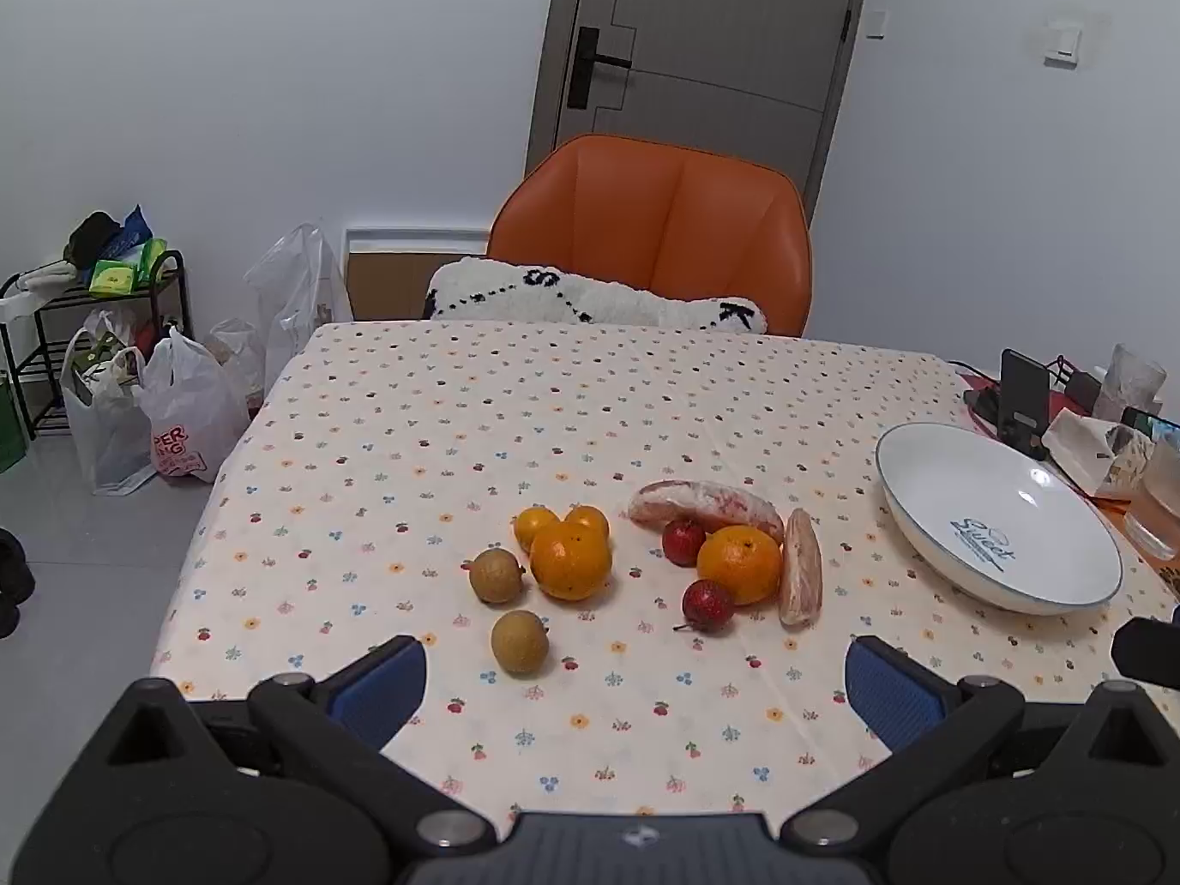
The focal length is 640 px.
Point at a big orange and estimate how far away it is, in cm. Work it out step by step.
Position in the image: (737, 557)
Endpoints: (708, 537), (777, 587)
Apparent span = sqrt((777 - 708)^2 + (587 - 537)^2) = 85 px
Real span: about 4.4 cm
Distance = focal length * real span / apparent span = 640 * 4.4 / 85 = 33.1 cm
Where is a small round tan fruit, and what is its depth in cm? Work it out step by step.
Position in the image: (518, 635)
Endpoints: (519, 611), (519, 674)
Apparent span = 674 - 611 = 63 px
Real span: about 2.8 cm
Distance = focal length * real span / apparent span = 640 * 2.8 / 63 = 28.4 cm
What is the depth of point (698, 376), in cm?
55.7
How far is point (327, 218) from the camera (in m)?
1.498
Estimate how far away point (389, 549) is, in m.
0.321
